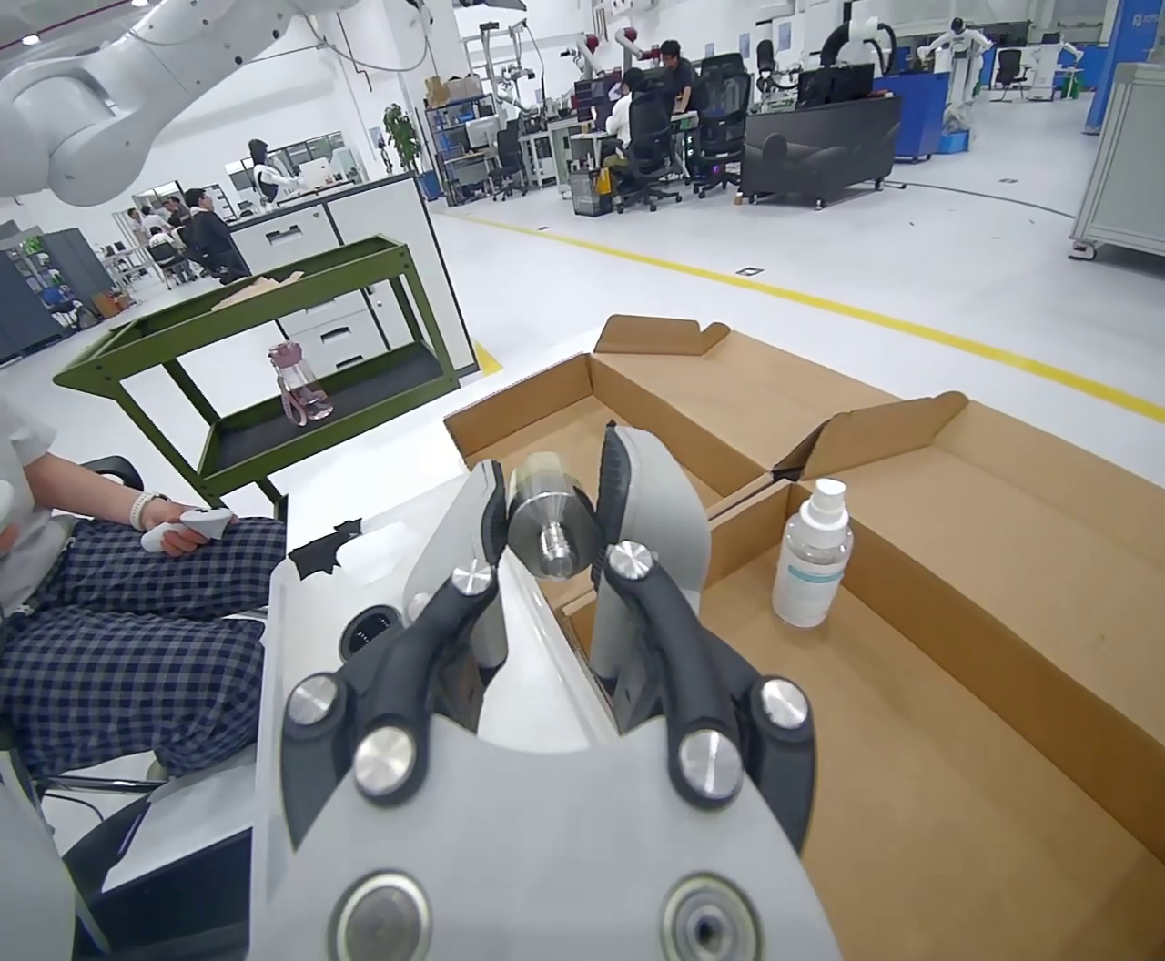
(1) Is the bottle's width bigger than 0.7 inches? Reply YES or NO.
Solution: YES
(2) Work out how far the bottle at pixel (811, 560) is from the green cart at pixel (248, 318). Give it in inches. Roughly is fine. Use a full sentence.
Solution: The direct distance between the bottle and the green cart works out to 40 inches.
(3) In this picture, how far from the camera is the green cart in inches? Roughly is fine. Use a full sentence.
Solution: In camera coordinates, the green cart has a depth of 33 inches.
